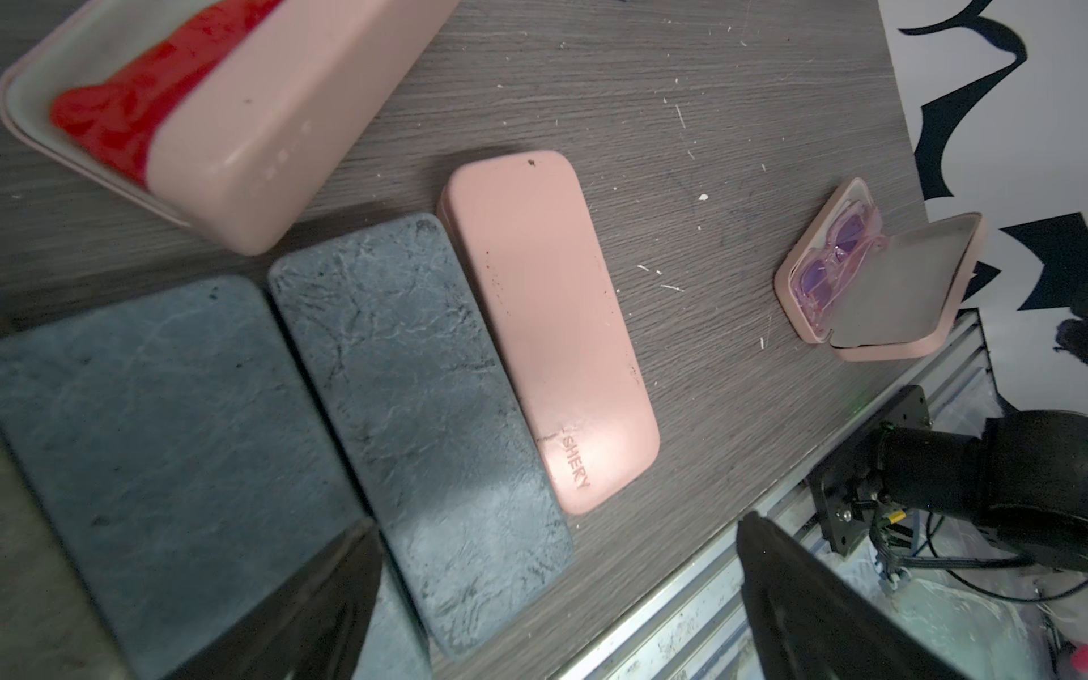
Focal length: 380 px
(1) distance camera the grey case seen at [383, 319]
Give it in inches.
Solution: That's 5.6 inches.
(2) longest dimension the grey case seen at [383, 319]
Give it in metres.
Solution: It measures roughly 0.155 metres.
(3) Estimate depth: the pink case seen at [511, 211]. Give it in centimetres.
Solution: 17.4 centimetres or so.
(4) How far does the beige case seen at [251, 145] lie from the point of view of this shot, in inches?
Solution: I'd estimate 3.6 inches.
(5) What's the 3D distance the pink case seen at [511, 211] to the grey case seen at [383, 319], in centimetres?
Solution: 7.2 centimetres or so.
